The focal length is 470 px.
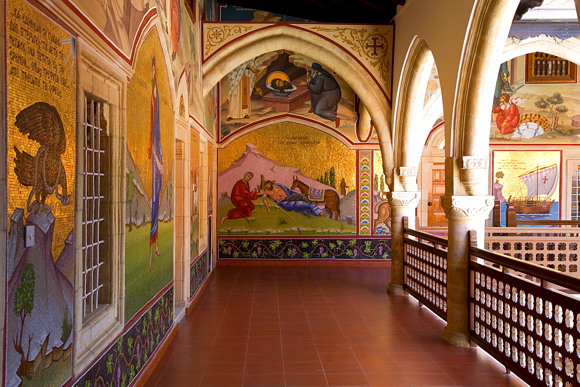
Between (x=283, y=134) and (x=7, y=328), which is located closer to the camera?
(x=7, y=328)

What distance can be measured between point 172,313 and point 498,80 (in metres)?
10.7

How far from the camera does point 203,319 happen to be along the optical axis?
6.79 meters

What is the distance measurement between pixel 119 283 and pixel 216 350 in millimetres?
2114

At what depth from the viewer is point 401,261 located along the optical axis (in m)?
8.70

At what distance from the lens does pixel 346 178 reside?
40.2 feet

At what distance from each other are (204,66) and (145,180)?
438cm

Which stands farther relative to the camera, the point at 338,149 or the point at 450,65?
the point at 338,149

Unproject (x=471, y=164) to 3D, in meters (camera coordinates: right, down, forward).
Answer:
(2.12, -0.34, 5.44)

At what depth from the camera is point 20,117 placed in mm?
2129

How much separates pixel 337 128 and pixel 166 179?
7332 millimetres

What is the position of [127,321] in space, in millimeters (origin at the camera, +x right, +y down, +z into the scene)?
(-1377, 1091, 3953)

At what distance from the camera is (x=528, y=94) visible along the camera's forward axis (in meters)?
12.5

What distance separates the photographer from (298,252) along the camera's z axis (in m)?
12.2

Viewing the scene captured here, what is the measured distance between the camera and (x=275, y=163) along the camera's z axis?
12094 millimetres

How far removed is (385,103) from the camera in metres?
8.61

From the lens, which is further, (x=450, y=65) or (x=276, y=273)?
(x=276, y=273)

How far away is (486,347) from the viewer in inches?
205

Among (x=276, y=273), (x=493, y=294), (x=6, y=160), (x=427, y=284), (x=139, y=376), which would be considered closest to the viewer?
(x=6, y=160)

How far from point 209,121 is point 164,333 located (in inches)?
225

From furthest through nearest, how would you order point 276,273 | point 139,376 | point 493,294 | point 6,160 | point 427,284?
point 276,273, point 427,284, point 493,294, point 139,376, point 6,160

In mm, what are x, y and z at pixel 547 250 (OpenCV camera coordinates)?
(4569, 1012, 8250)

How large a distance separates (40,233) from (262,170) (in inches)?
383
